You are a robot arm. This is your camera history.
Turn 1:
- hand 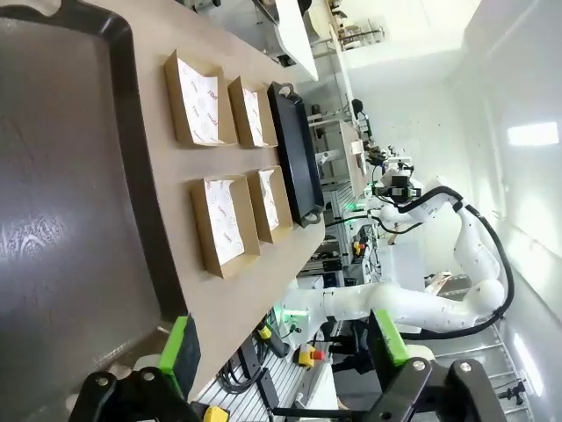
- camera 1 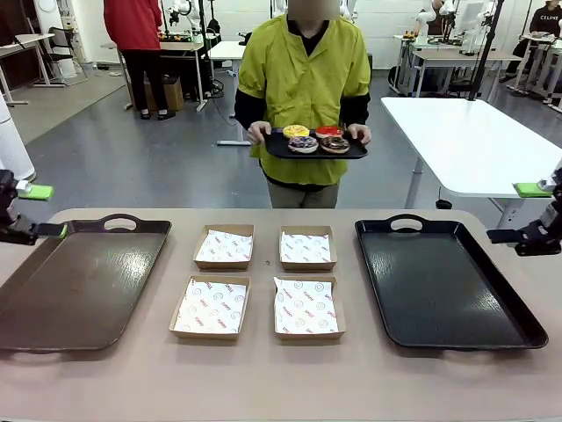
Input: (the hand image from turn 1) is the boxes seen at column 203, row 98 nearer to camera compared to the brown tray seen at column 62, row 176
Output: Nope.
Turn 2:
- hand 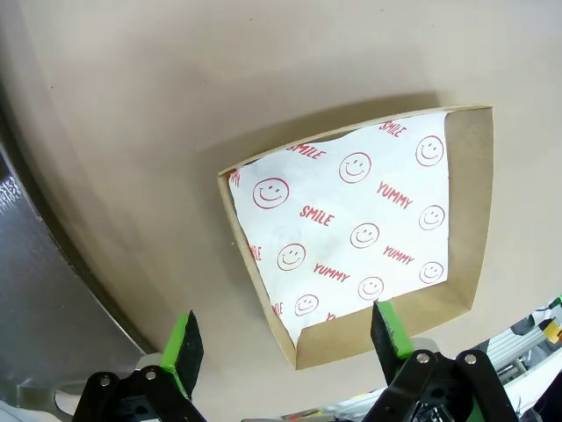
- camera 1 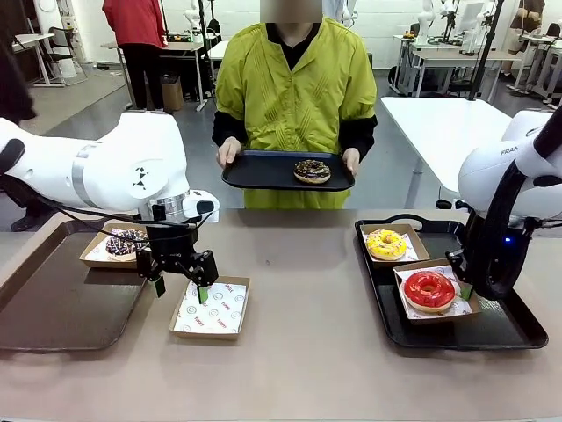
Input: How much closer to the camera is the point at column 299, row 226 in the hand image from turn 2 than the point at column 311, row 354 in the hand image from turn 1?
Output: 90.9 cm.
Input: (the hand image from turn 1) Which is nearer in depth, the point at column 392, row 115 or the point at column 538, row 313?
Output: The point at column 538, row 313.
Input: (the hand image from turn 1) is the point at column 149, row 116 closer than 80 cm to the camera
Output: Yep.
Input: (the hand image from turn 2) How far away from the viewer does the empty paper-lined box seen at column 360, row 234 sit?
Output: Roughly 18.2 cm.
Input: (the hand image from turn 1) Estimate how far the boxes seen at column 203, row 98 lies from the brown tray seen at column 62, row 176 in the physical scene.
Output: Roughly 30.2 cm.
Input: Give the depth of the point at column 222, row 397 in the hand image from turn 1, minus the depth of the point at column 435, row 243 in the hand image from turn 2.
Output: 44.3 cm.
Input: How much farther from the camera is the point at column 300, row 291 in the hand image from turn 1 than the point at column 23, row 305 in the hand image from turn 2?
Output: 86.1 cm.
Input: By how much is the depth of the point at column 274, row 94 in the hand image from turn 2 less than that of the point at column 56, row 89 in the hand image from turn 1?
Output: 9.6 cm.
